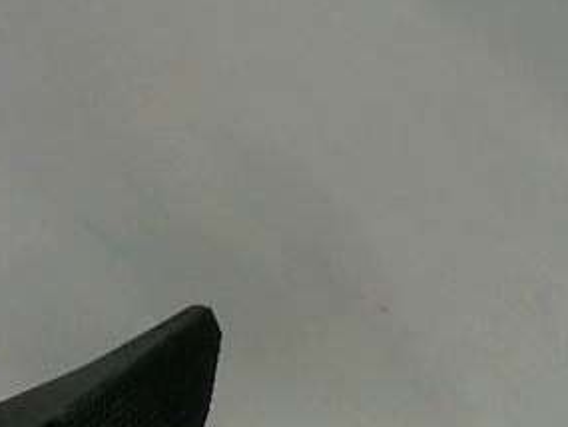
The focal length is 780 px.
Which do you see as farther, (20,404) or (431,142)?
(431,142)

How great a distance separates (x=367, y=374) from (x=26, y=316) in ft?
0.410

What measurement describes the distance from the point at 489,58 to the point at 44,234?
21.8 cm

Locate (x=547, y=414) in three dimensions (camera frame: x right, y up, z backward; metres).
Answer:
(0.112, -0.086, -0.321)

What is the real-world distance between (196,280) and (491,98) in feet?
0.550

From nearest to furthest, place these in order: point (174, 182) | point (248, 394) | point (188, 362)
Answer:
point (188, 362) < point (248, 394) < point (174, 182)

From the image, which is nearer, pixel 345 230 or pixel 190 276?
pixel 190 276

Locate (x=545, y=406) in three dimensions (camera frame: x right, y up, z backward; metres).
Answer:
(0.112, -0.083, -0.322)

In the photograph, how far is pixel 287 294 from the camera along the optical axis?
1.028ft

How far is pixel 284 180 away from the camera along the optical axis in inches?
12.97

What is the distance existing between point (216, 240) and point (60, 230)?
55 mm

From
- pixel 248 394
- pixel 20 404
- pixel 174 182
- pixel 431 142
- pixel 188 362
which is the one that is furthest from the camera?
pixel 431 142

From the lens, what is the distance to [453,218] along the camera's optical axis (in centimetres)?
34.3

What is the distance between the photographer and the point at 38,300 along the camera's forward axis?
0.292 metres

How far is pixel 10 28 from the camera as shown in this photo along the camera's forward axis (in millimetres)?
324

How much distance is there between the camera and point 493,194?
0.352m

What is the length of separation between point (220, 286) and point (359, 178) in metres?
0.077

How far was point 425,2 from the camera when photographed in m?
0.380

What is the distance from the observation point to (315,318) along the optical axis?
1.024ft

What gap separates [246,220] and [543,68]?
0.177m

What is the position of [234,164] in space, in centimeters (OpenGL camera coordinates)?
(-1.9, 2.0, -32.7)

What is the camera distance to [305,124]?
0.341 meters
